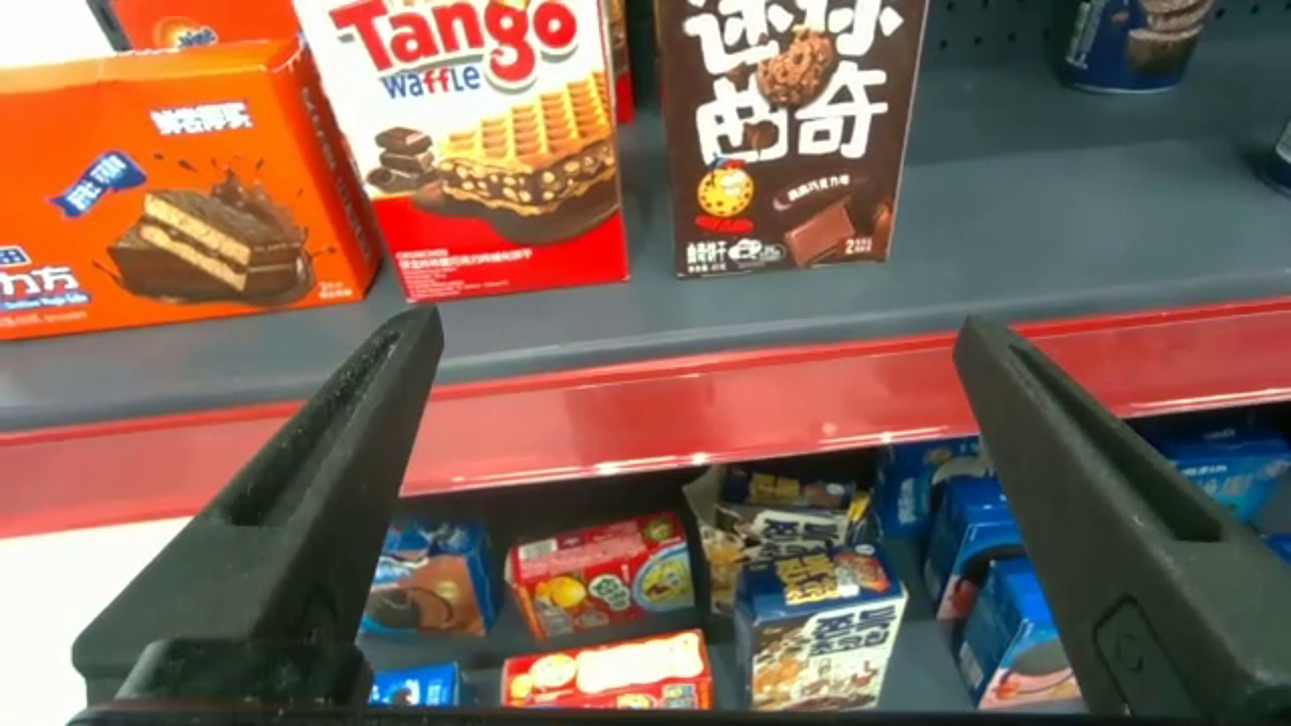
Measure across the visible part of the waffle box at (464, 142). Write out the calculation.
Actual size ≈ 9.7 cm
Edges: (354, 151), (616, 132)
Size in pixels = √((616 − 354)² + (151 − 132)²) = 263 px
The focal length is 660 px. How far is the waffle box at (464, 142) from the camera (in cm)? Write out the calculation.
Depth = focal length × actual size / size in pixels = 660 × 9.7 / 263 = 24.3 cm
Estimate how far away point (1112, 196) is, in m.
0.315
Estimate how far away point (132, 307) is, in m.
0.290
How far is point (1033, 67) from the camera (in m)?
0.457
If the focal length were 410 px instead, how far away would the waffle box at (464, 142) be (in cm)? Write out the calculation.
Depth = focal length × actual size / size in pixels = 410 × 9.7 / 263 = 15.1 cm
